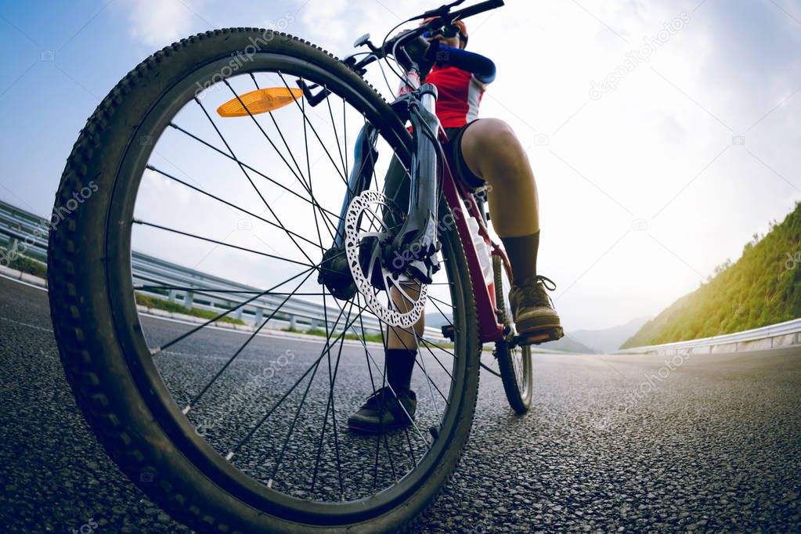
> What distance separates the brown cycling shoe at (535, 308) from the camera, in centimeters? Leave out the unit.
137.0
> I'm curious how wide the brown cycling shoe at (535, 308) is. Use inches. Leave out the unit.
4.5
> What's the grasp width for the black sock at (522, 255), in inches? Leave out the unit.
3.3
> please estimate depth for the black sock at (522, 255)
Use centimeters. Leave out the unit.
141.5
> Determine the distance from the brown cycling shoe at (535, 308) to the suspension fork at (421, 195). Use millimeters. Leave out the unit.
543
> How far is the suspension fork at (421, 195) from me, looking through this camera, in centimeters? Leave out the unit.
102.2
